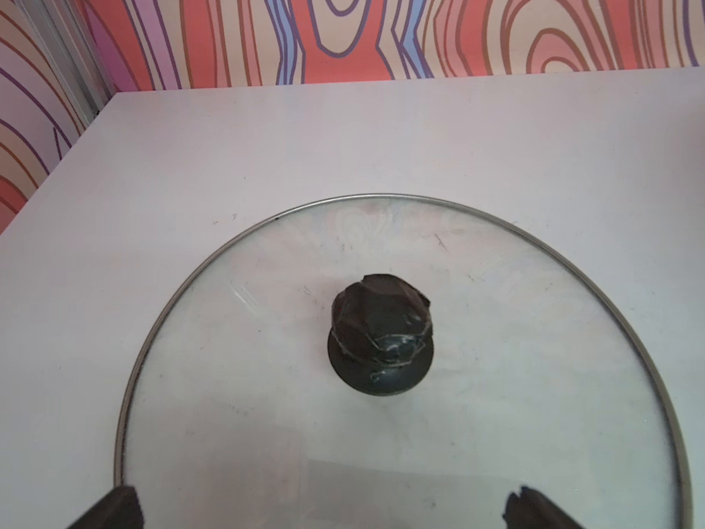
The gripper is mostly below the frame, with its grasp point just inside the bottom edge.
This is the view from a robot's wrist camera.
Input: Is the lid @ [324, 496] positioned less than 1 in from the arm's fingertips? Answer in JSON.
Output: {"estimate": false}
